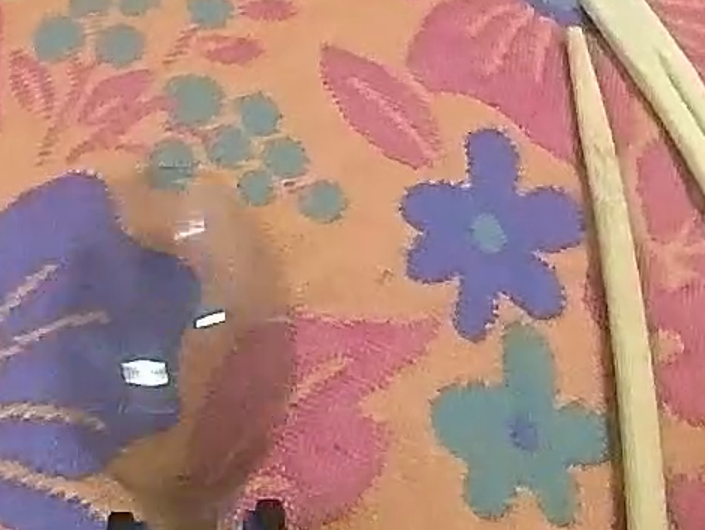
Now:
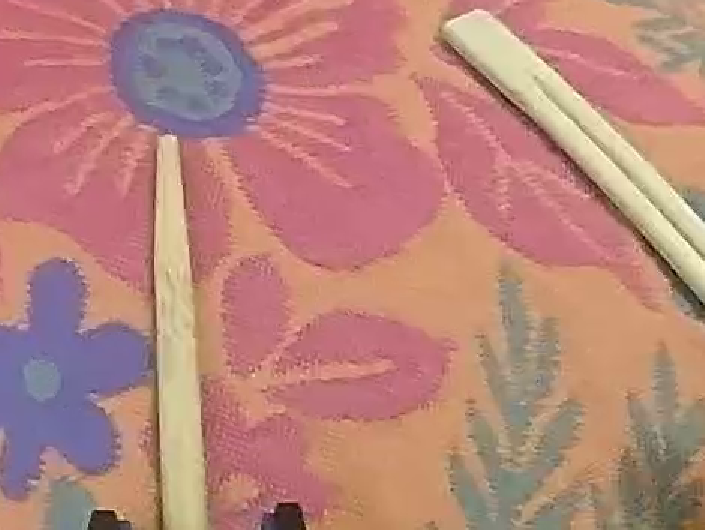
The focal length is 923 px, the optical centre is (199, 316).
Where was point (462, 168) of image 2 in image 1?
out of view
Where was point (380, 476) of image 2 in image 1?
out of view
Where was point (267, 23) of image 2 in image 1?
out of view
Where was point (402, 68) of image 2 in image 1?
out of view
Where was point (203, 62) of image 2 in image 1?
out of view
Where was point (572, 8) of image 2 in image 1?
out of view
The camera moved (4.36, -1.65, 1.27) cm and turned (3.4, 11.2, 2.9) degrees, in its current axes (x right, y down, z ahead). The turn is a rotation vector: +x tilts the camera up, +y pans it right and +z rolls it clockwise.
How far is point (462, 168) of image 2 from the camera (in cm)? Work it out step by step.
Match in image 1: out of view, so can't triangulate
Estimated depth ~ 17.3 cm
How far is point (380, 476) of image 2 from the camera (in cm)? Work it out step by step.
Match in image 1: out of view, so can't triangulate
Estimated depth ~ 13.9 cm
